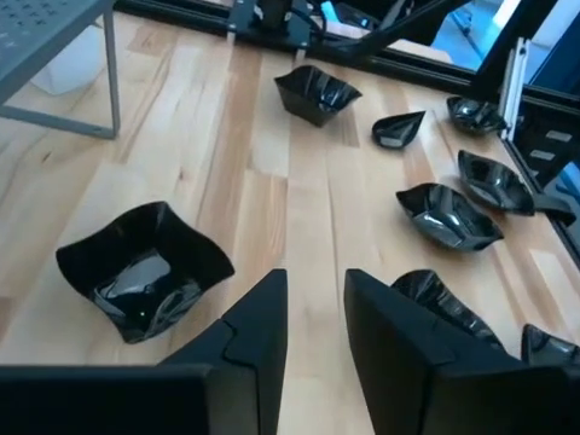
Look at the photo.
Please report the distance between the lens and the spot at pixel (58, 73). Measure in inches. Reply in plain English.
Depth: 15.0 inches.
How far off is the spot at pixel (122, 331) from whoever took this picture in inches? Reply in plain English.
Close to 9.1 inches.
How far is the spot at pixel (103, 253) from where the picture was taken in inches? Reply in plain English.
The spot at pixel (103, 253) sits about 10.2 inches away.
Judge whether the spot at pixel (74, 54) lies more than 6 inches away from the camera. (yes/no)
Yes.
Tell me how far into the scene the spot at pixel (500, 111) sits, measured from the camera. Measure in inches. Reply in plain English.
The camera is 22.8 inches from the spot at pixel (500, 111).
